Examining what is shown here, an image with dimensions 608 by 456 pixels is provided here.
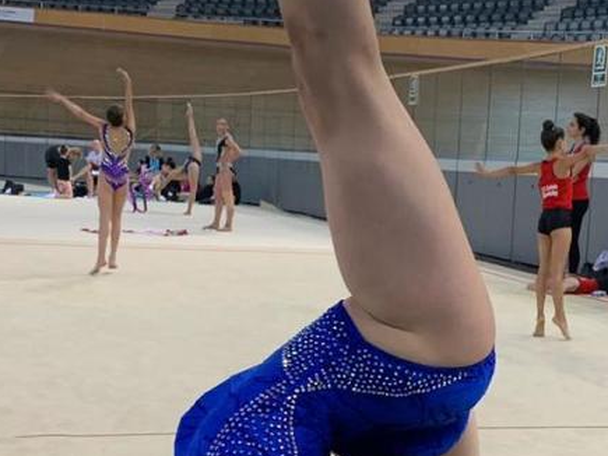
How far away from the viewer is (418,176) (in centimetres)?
135

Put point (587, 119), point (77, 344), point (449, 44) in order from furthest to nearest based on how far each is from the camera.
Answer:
point (449, 44) → point (587, 119) → point (77, 344)

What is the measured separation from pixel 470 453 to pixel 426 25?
80.4 ft

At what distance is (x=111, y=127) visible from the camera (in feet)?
30.9

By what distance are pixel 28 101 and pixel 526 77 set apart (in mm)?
19855

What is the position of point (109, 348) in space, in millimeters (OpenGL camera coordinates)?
(-1165, -731, -5743)

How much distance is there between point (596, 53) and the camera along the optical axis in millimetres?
9874

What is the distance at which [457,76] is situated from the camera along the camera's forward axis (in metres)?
14.2

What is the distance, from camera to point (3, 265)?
9564mm

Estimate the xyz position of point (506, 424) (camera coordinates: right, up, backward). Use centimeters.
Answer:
(95, -92, -431)

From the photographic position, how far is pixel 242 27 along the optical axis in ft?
88.1

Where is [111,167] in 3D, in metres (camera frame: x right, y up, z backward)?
(-1.88, 0.59, -9.43)

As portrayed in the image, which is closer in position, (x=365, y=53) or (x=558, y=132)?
(x=365, y=53)

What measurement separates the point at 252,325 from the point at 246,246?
5.83 m

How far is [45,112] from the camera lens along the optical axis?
28493mm

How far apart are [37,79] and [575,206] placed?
2245 cm

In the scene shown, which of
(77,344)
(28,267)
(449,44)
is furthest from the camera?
(449,44)

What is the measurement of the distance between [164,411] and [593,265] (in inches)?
278

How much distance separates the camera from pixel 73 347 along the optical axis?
5.75 metres

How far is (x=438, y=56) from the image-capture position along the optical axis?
77.6ft

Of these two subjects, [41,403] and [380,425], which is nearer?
[380,425]

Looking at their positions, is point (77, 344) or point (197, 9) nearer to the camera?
point (77, 344)

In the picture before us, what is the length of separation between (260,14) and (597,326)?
21886mm
